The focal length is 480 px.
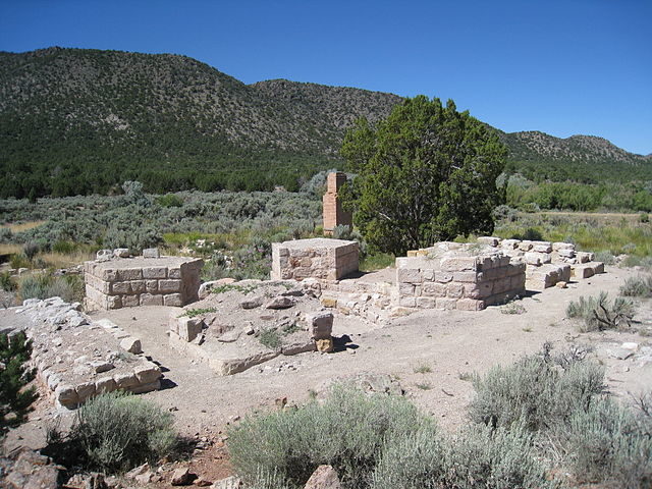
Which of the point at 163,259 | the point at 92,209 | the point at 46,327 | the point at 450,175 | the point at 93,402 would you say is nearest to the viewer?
the point at 93,402

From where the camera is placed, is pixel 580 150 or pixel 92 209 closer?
pixel 92 209

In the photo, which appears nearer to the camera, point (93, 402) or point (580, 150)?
point (93, 402)

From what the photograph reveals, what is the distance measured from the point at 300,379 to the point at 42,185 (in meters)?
33.5

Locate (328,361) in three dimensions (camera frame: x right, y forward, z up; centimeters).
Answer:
(4, 695, -168)

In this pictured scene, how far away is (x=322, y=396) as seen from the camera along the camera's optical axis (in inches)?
205

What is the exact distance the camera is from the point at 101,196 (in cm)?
3394

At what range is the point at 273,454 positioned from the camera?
333cm

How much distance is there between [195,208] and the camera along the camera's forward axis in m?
25.6

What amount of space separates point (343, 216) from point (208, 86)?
50598mm

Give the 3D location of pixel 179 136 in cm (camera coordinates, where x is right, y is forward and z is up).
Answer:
(-1609, 5306, 1194)

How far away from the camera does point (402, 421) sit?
3.60 meters

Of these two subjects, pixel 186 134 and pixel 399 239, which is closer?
pixel 399 239

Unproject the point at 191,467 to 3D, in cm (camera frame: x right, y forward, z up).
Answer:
(-112, 401, -185)

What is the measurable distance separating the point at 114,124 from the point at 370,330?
167 ft

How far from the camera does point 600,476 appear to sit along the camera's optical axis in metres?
2.97

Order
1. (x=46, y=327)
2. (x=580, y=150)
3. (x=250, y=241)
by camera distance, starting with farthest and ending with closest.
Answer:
1. (x=580, y=150)
2. (x=250, y=241)
3. (x=46, y=327)

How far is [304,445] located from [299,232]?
16.5 m

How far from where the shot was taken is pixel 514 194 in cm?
3123

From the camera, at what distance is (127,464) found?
3977mm

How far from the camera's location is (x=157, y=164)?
45125mm

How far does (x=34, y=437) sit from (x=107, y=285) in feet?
19.8

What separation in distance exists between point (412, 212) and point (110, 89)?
5233 cm
